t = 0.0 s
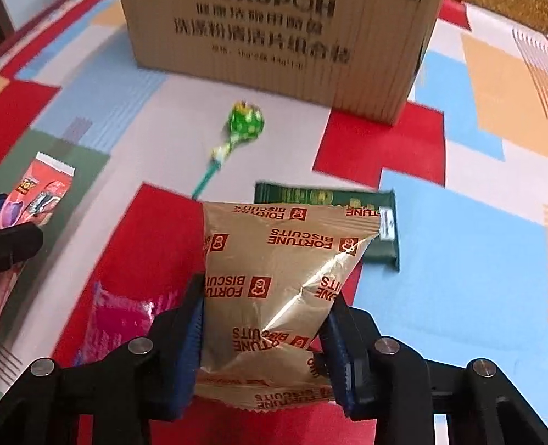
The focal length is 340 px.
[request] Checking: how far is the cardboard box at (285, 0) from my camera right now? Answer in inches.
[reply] 6.9
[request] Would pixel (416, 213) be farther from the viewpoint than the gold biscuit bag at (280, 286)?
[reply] yes
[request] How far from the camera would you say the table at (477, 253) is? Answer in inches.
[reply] 7.7
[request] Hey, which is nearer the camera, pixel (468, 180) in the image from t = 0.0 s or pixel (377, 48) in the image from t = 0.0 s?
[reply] pixel (377, 48) in the image from t = 0.0 s
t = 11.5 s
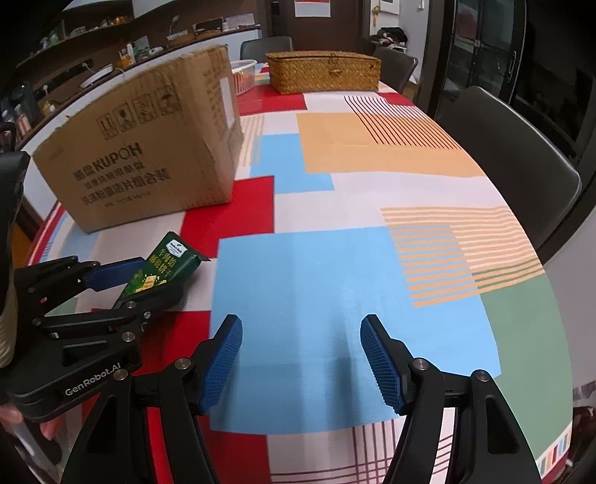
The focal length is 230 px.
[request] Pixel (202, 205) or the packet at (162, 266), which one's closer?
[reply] packet at (162, 266)
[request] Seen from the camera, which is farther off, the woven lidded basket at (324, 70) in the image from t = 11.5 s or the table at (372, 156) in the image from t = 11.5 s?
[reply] woven lidded basket
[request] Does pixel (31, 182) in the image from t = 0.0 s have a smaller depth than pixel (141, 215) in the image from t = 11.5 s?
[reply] yes
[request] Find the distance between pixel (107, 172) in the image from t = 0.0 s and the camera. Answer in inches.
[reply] 8.5
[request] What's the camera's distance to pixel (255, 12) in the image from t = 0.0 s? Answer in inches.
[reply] 7.4
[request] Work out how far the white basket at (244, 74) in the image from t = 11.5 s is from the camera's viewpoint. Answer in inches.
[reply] 15.6
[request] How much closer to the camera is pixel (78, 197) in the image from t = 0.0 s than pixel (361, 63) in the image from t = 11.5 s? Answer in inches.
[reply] 6.4
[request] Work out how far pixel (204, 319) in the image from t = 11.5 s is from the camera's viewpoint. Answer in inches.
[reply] 6.1
